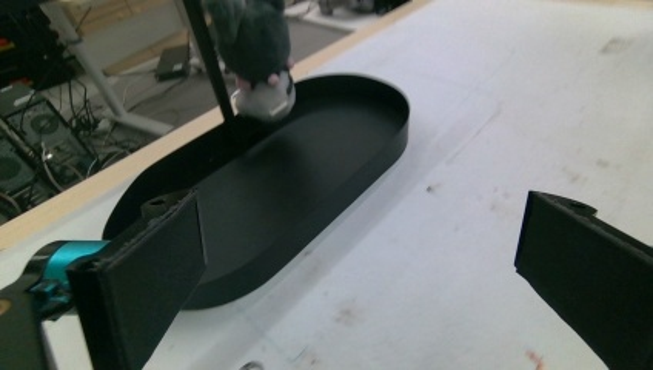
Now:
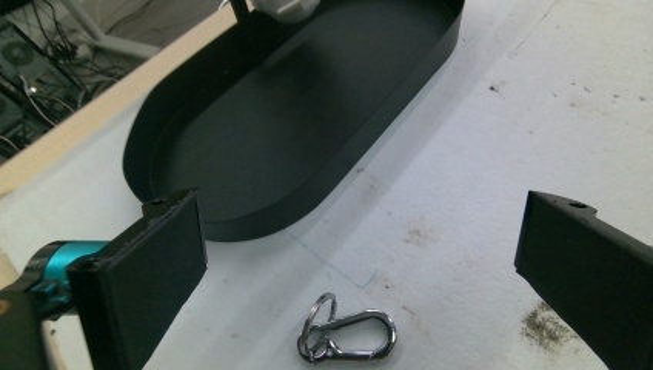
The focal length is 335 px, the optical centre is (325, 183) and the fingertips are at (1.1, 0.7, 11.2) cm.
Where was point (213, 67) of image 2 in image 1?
[199, 155]
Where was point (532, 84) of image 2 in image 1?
[462, 187]
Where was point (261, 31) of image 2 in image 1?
[244, 129]
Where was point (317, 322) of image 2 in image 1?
out of view
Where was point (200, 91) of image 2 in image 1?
[185, 175]
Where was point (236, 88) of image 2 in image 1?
[216, 174]
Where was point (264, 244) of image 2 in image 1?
[212, 314]
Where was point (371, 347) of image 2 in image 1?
out of view
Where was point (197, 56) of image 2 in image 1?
[187, 146]
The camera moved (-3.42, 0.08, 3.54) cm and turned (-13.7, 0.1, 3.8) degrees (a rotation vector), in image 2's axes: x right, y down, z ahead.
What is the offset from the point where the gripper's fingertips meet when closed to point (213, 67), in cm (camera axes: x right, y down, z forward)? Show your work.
In image 1: (199, 155)
Lens distortion: small
Corrected for the turn = (199, 155) rotated by (13.7, -0.1, -3.8) degrees = (188, 80)
Disparity in x = 188 - 213 = -25 px
Pixels from centre = 188 - 325 = -137 px
Depth = (focal length * move right - pixels from centre * move ahead) / disparity = (335 * (-3.42) - (-137) * 3.54) / (-25) = (-1145.7 - (-484.98)) / (-25) = -660.72 / (-25) = 26.4 cm
Right of the camera = (x - centre x) * depth / focal length = (213 - 325) * 26.4 / 335 = -8.8 cm
Down from the camera = (y - centre y) * depth / focal length = (67 - 183) * 26.4 / 335 = -9.1 cm
From the fingertips = (right, down, depth) - fingertips = (-8.8, -9.1, 26.4) - (1.1, 0.7, 11.2) = (-9.9, -9.8, 15.2) cm
Between the fingers? no
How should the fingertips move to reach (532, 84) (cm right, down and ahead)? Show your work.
In image 1: (462, 187)
Lens distortion: small
Corrected for the turn = (462, 187) rotated by (13.7, -0.1, -3.8) degrees = (463, 96)
Disparity in x = 463 - 532 = -69 px
Pixels from centre = 463 - 325 = 138 px
Depth = (focal length * move right - pixels from centre * move ahead) / disparity = (335 * (-3.42) - 138 * 3.54) / (-69) = (-1145.7 - 488.52) / (-69) = -1634.22 / (-69) = 23.7 cm
Right of the camera: about 14.8 cm
Down from the camera: about -7.2 cm
From the fingertips = (right, down, depth) - fingertips = (14.8, -7.2, 23.7) - (1.1, 0.7, 11.2) = (13.7, -7.9, 12.5) cm
Between the fingers? no
